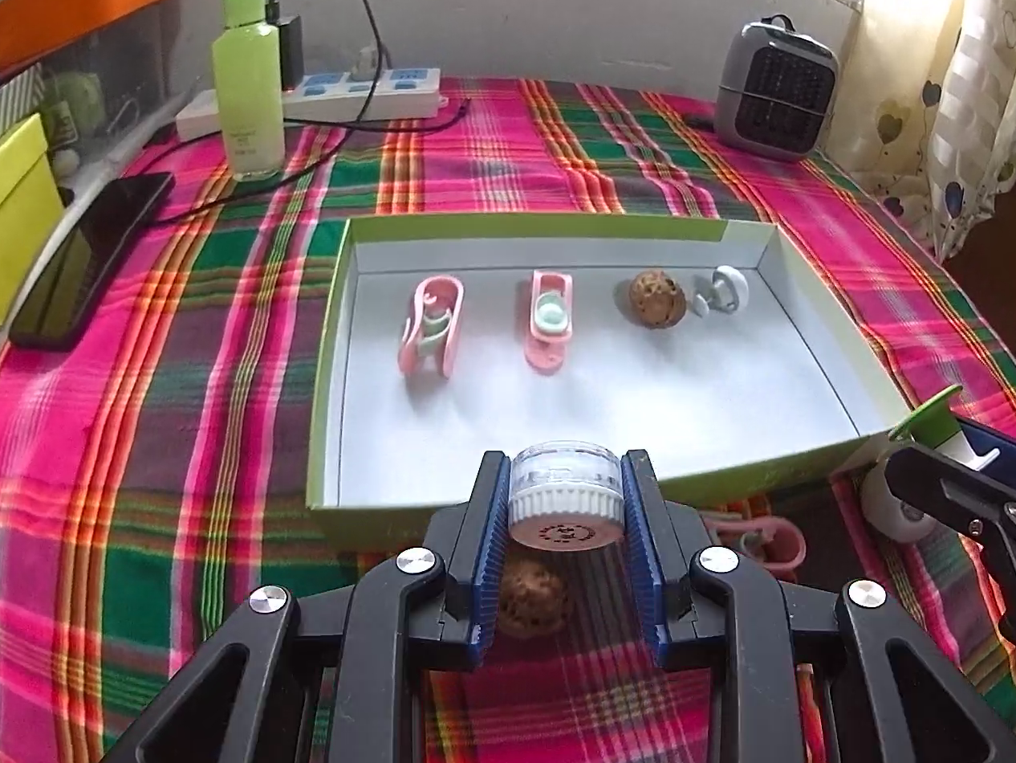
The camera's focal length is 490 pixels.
Work out whether the white hook located at <721, 290> or the tray located at <328, 373> is the more distant one. Tell me briefly.
Looks like the white hook.
Which sits in front relative to the camera, the plaid cloth located at <164, 477> or the walnut located at <657, 298>? Answer in a sentence.
It looks like the plaid cloth is nearer.
Check whether the width of the walnut located at <657, 298> is under 1.5 cm.
No
